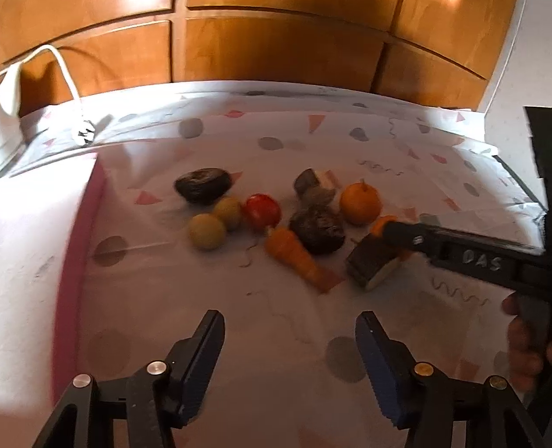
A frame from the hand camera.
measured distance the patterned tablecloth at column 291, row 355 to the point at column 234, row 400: 44 millimeters.
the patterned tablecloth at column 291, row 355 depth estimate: 145 millimeters.
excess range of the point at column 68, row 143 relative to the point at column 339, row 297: 107 millimeters.
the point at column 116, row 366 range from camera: 121 millimeters.
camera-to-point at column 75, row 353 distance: 117 millimeters.
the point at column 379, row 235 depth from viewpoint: 189 millimeters.
